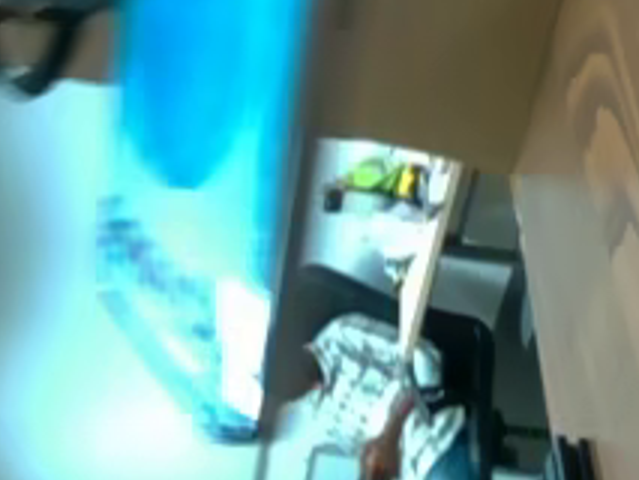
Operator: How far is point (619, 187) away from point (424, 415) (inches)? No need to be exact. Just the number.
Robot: 81
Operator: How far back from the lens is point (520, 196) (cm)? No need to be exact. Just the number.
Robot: 86
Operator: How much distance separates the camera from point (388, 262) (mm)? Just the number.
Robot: 2508
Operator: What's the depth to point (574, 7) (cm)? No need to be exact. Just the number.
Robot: 76
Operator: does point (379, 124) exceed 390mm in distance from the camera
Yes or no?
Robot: yes
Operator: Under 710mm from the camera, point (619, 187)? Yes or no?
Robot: yes
